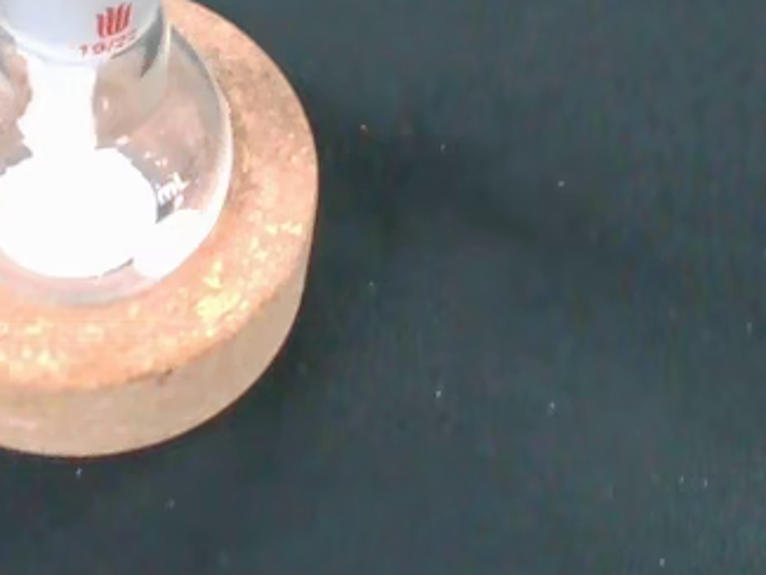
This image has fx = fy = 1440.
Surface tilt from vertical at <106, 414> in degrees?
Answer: 1°
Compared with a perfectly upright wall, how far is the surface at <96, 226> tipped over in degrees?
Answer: 46°
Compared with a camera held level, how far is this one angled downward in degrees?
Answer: 61°
